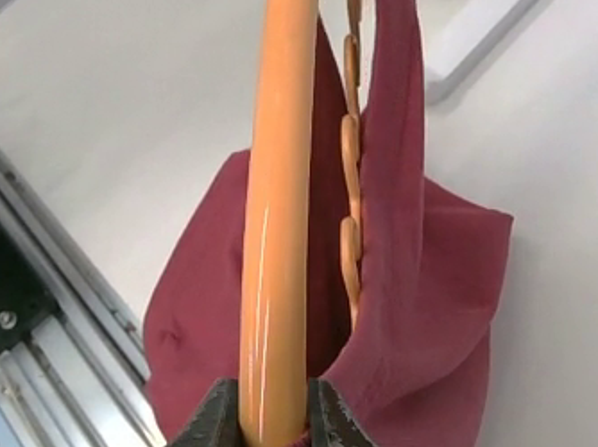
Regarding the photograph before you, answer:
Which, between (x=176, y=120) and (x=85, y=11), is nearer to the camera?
(x=176, y=120)

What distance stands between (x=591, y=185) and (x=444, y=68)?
5.17 inches

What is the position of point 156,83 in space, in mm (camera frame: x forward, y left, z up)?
(610, 121, 118)

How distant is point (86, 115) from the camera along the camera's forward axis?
614mm

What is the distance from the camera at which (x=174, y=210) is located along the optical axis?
0.540 m

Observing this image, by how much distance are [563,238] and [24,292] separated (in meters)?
0.387

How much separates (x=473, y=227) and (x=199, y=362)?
0.191 m

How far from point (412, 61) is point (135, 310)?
0.345 meters

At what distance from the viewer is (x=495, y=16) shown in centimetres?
51.9

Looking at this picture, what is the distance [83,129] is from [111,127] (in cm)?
2.8

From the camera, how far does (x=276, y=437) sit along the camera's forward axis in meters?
0.111

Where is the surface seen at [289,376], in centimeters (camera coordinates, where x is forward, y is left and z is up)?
(11.5, 0.2, -2.5)

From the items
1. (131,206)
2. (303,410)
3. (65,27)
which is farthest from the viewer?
(65,27)

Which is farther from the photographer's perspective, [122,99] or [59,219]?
[122,99]

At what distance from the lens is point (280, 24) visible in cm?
14.8

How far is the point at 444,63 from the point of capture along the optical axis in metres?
0.512

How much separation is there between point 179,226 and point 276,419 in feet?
1.408

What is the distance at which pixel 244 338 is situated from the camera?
0.389ft

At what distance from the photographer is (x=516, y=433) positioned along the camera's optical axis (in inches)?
15.59

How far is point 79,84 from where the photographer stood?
0.635 m

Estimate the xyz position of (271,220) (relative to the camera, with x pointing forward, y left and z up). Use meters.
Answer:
(0.125, 0.005, 0.000)

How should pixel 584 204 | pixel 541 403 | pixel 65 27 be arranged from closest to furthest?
1. pixel 541 403
2. pixel 584 204
3. pixel 65 27

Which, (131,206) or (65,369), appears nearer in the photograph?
(65,369)
